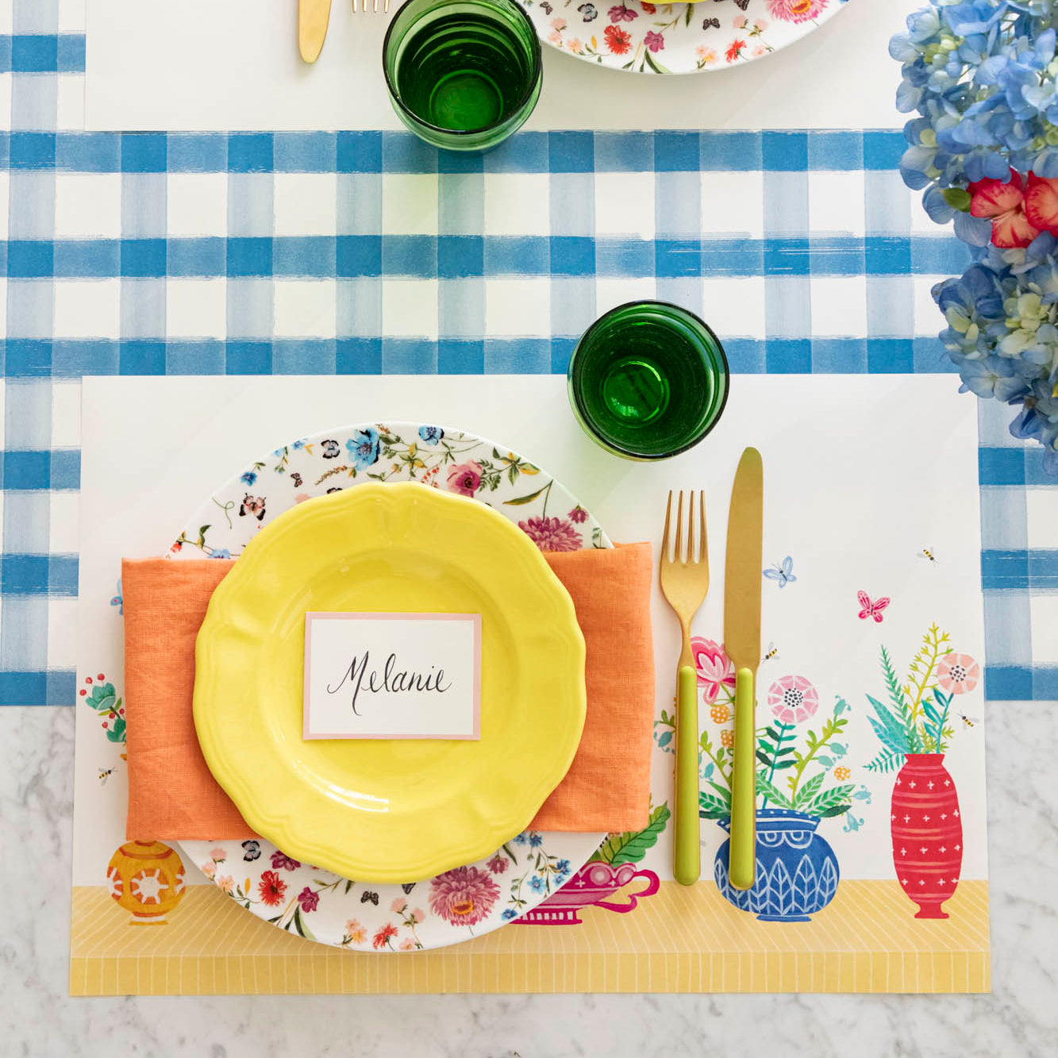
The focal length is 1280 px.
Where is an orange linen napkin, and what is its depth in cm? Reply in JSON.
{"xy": [210, 810], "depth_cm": 60.6}
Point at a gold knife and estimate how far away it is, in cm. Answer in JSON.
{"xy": [743, 655], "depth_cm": 63.0}
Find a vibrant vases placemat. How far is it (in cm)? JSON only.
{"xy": [623, 909], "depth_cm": 63.3}
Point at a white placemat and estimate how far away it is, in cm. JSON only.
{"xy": [816, 514], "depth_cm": 64.3}
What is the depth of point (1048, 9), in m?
0.50
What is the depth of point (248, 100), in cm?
64.5
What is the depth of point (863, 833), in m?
0.64
